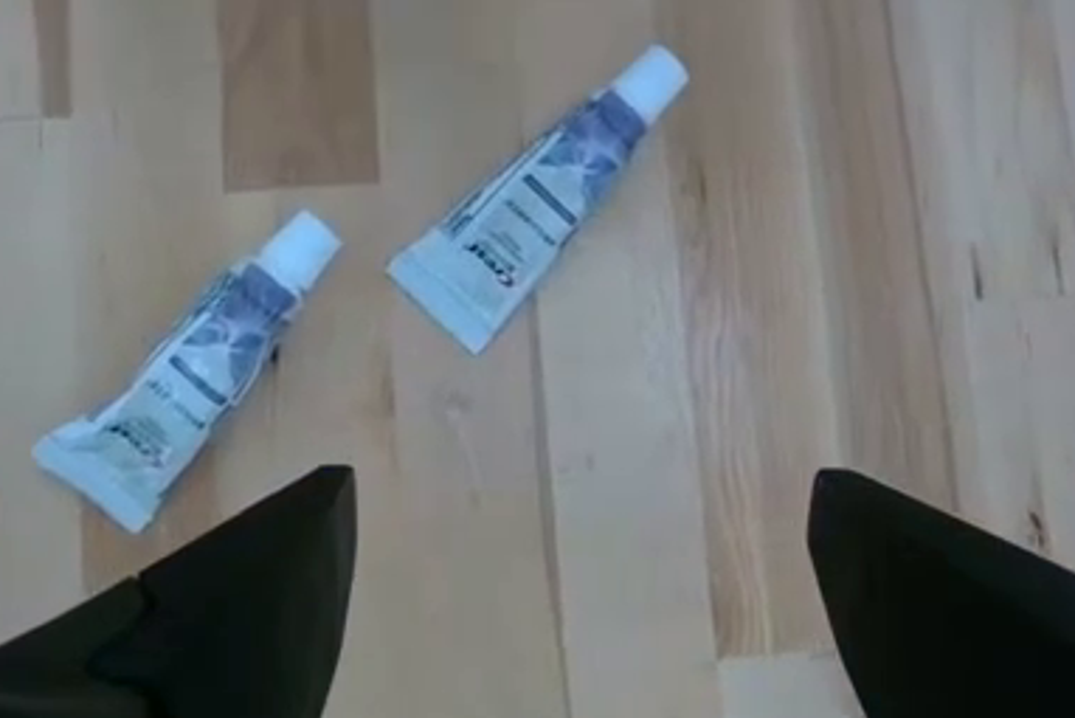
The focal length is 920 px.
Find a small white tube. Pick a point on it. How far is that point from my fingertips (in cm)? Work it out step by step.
Where the fingertips would meet: at (587, 506), depth ≈ 10.9 cm
Small white tube: at (119, 451), depth ≈ 24.7 cm
Forward = object depth - fingertip depth = 24.7 - 10.9 = 13.8 cm
Right of the fingertips ≈ -11.3 cm
Down from the fingertips ≈ 0.9 cm
Total distance = √(forward² + right² + down²) = √(13.8² + (-11.3)² + 0.9²) = 17.9 cm
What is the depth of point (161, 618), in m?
0.068
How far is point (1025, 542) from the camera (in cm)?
27.4
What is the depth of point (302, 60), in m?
0.277
